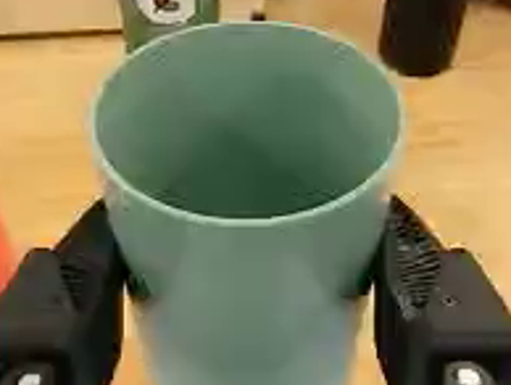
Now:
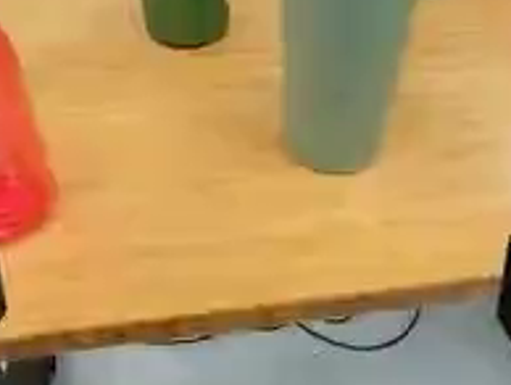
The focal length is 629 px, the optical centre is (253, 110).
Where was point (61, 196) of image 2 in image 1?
hidden
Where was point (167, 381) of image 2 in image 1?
out of view
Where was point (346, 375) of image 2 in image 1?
out of view
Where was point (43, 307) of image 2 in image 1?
out of view
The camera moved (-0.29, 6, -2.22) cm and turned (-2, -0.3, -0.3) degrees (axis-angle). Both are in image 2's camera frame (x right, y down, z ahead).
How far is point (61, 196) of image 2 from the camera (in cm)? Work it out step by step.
Match in image 1: hidden, so can't triangulate
Depth: about 40.5 cm
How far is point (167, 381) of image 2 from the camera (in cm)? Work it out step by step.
Match in image 1: out of view, so can't triangulate
Depth: about 101.0 cm
